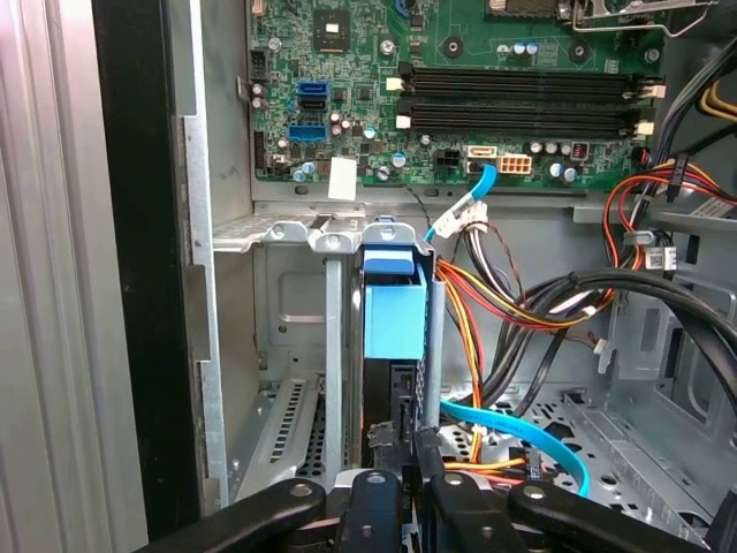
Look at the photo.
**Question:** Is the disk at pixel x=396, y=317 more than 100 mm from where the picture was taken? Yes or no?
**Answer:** yes

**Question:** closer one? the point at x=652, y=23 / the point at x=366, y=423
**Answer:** the point at x=366, y=423

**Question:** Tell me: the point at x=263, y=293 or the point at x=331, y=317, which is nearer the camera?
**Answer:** the point at x=331, y=317

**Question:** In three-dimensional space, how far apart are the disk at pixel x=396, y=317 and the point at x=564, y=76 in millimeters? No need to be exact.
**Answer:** 208 mm

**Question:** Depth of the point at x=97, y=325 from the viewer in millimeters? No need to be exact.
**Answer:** 326 mm

